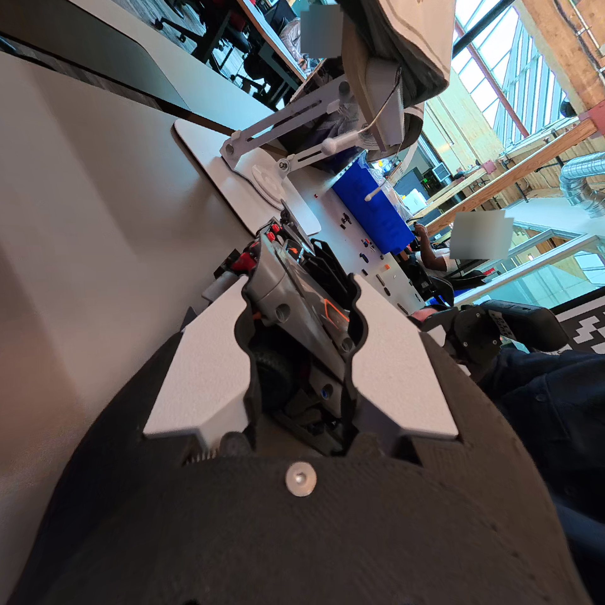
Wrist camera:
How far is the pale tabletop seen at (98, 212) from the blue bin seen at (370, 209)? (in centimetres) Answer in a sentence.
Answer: The distance separating the pale tabletop seen at (98, 212) and the blue bin seen at (370, 209) is roughly 70.8 centimetres.
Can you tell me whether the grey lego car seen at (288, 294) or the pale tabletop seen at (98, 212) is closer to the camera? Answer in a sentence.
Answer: For the grey lego car seen at (288, 294) versus the pale tabletop seen at (98, 212), closer to the camera is the grey lego car.
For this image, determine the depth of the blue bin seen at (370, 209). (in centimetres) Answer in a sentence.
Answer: The estimated depth of the blue bin seen at (370, 209) from the camera is 74.4 centimetres.
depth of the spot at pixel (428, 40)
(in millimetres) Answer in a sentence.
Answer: The spot at pixel (428, 40) has a depth from the camera of 169 millimetres.
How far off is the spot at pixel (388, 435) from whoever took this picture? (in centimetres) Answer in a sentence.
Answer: The spot at pixel (388, 435) has a depth from the camera of 6.4 centimetres.
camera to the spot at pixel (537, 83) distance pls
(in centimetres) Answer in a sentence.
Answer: The spot at pixel (537, 83) appears at a camera distance of 403.0 centimetres.
